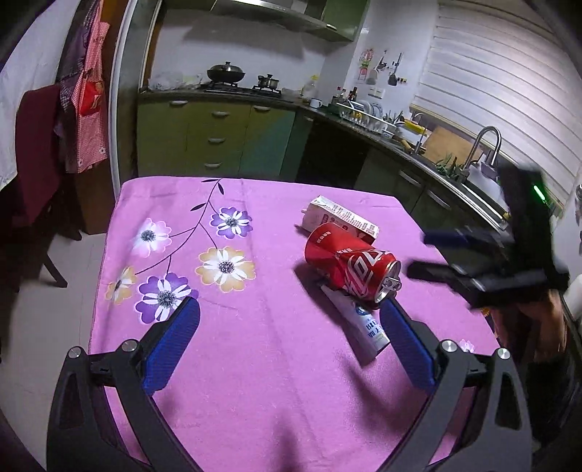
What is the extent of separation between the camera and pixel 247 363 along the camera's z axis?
182 mm

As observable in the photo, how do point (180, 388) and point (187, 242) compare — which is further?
point (187, 242)

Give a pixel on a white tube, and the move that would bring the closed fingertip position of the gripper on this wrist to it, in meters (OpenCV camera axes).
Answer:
(364, 323), offset (0.081, 0.057, 0.087)

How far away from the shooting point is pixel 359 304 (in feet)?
0.770

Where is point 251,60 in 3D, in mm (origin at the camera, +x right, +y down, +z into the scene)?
(-362, -1697, 1620)

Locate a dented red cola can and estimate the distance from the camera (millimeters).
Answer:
(351, 267), 238 millimeters

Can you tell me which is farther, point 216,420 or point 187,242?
point 187,242

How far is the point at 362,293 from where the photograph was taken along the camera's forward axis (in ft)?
0.762

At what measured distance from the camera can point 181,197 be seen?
13.13 inches

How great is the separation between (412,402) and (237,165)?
1.898 metres

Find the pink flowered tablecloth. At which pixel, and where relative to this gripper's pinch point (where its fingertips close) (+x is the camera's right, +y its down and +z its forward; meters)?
(255,363), offset (-0.031, 0.083, 0.053)

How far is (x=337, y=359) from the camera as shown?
205 millimetres

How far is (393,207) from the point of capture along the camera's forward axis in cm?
51.9

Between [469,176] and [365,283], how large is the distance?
140.7 centimetres

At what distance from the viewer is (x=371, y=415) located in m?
0.158

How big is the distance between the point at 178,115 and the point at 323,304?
1.645m

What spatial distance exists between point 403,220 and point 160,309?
518mm

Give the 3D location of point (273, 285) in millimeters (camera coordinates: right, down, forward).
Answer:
(-18, 57, 264)

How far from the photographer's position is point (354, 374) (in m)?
0.194

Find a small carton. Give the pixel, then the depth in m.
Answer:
(340, 218), 0.327 m

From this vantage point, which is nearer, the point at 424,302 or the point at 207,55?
the point at 424,302
